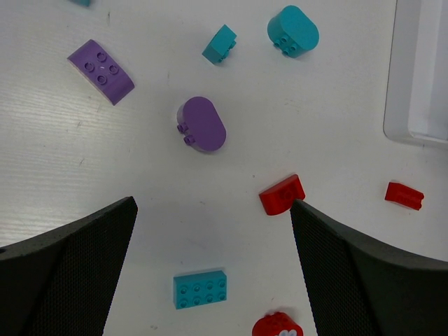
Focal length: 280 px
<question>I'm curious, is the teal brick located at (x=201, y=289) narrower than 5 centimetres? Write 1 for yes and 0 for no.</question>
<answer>1</answer>
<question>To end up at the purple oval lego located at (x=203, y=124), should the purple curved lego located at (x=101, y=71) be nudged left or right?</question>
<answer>right</answer>
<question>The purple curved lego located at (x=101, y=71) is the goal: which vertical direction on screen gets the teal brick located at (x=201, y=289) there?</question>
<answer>up</answer>
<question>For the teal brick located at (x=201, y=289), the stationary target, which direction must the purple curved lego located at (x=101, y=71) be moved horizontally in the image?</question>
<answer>right</answer>
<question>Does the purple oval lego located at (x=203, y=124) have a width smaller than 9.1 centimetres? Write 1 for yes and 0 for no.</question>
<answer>1</answer>
